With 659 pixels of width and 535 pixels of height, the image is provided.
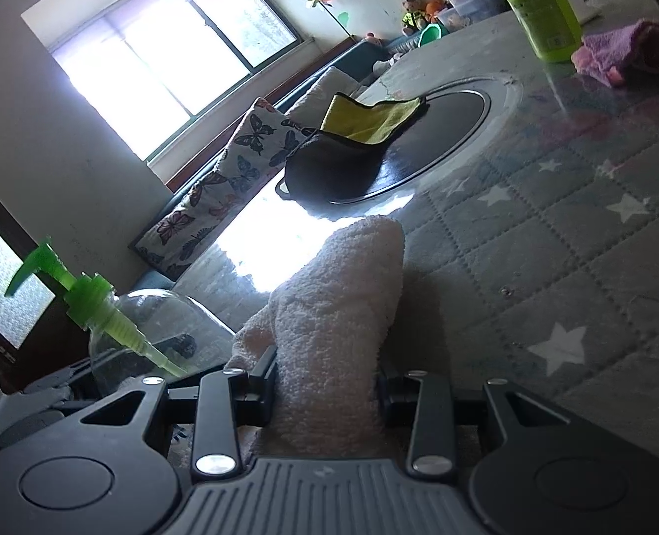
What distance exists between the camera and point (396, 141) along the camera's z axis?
0.446m

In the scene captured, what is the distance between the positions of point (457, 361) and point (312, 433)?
0.096 m

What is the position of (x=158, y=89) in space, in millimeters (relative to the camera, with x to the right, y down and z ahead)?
(-1376, -1442, 2501)

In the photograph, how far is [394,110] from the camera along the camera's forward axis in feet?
1.741

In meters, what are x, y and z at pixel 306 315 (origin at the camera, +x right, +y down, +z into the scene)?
(-0.008, 0.016, 0.123)

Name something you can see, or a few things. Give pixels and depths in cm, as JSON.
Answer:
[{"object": "dark disc", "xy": [428, 143], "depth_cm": 37.6}]

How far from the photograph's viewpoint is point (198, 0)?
99.93 inches

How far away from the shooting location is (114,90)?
2295 mm

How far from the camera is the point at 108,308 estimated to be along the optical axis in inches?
6.61

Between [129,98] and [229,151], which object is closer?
[229,151]

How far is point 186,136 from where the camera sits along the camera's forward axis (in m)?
2.564

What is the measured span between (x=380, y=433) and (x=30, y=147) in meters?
2.294

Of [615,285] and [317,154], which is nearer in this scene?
[615,285]

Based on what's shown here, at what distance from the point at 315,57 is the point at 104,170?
226.8 cm

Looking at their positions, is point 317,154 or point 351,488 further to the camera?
point 317,154

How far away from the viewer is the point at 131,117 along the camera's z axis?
2.411 m

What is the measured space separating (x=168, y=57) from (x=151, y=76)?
0.225m

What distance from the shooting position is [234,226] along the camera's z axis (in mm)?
626
